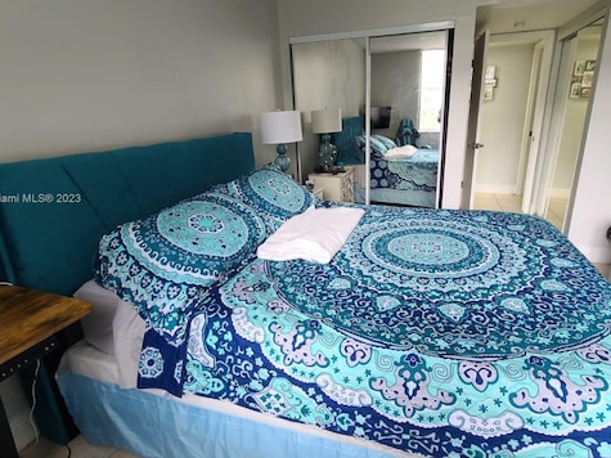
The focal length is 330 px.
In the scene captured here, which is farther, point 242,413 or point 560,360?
point 242,413

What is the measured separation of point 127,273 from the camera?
52.5 inches

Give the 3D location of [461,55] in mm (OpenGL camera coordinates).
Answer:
(1312, 1459, -2572)

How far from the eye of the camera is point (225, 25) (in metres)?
2.39

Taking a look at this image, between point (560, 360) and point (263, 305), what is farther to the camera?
point (263, 305)

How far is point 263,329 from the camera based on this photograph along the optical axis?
45.6 inches

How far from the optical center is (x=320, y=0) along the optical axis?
2.85 m

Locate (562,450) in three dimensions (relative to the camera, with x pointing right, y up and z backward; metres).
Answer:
(0.67, -0.57, -0.86)

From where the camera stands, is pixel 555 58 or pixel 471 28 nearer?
pixel 471 28

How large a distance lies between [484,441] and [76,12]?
225cm

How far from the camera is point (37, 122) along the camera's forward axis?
142 cm

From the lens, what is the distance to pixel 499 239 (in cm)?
166

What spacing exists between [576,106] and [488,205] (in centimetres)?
187

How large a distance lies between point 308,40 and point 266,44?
1.35 ft

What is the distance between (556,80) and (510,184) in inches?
67.8

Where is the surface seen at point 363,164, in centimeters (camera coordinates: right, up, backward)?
(62, 70, -342)

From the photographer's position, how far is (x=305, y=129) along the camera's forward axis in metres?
3.37

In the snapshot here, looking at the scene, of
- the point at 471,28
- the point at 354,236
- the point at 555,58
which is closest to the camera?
the point at 354,236

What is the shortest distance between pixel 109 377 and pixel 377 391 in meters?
1.05

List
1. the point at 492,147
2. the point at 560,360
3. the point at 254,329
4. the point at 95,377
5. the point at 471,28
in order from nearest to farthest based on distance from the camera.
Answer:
the point at 560,360 → the point at 254,329 → the point at 95,377 → the point at 471,28 → the point at 492,147

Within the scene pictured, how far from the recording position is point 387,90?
315 cm

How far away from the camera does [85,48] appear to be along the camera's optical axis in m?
1.54

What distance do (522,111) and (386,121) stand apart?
249cm
